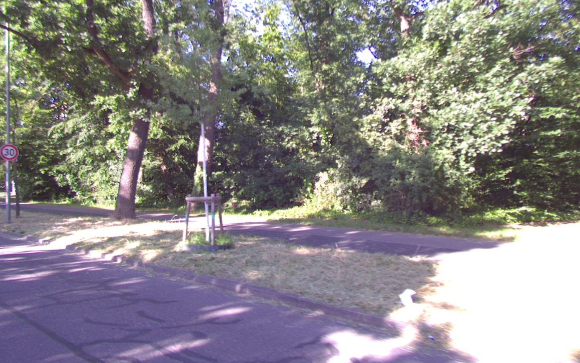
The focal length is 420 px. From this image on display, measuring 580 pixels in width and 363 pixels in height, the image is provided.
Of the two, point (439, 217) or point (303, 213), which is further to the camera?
point (303, 213)

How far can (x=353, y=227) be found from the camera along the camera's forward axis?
12593 mm

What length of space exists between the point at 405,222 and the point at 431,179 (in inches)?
61.1

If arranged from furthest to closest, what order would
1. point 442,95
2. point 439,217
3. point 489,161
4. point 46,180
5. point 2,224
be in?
point 46,180, point 489,161, point 2,224, point 439,217, point 442,95

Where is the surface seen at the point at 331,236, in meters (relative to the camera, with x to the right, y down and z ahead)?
(1.09, 1.38, 10.92)

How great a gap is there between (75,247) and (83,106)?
1728cm

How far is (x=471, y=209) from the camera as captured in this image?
15.9 metres

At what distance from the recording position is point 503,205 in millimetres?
18267

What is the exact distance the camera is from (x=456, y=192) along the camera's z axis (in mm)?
13846

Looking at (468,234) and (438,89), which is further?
(438,89)

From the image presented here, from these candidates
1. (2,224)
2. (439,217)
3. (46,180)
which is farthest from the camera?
(46,180)

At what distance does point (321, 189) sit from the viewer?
17.1 metres

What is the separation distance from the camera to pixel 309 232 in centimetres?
1158

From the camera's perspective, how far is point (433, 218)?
13054 millimetres

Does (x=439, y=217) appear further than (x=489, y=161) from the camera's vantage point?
No

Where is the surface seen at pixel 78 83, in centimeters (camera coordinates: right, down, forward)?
(-1162, -522, 2266)

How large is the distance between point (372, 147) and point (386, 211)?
2.43m

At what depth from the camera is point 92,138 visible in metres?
25.2

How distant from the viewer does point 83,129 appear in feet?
82.3

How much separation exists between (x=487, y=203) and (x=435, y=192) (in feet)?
23.9

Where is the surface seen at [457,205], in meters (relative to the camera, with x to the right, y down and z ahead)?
(5.62, 0.80, 14.07)

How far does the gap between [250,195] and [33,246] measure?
10.0 meters

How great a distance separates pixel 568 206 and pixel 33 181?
1382 inches
